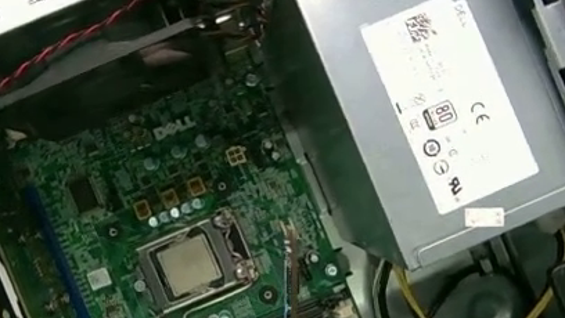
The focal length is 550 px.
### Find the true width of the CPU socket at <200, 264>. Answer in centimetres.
6.8 centimetres.

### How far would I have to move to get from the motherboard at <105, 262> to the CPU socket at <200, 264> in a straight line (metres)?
0.060 metres.

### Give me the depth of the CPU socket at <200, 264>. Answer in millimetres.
344 millimetres.

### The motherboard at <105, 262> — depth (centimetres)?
34.8 centimetres.

